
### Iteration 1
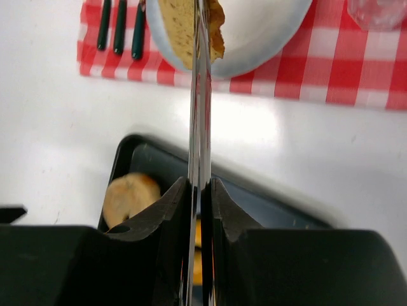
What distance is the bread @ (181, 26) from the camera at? 21.5 cm

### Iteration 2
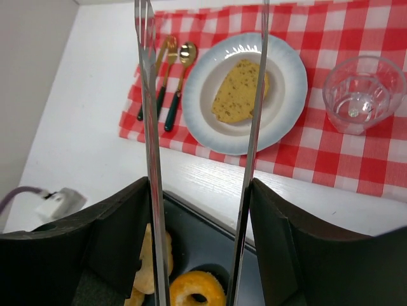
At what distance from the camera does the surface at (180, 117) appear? 48.4 cm
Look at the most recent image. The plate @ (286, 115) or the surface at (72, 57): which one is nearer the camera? the plate @ (286, 115)
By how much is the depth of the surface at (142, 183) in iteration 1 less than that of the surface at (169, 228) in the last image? 10.1 cm
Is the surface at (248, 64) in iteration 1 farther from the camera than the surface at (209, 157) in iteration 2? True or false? false
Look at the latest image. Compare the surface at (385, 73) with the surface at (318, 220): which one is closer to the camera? the surface at (318, 220)
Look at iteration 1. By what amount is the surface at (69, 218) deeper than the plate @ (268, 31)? 21.1 cm
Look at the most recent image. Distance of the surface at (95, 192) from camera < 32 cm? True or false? false
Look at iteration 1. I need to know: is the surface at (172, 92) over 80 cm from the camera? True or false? false
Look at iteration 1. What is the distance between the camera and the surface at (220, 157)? 34.6 cm
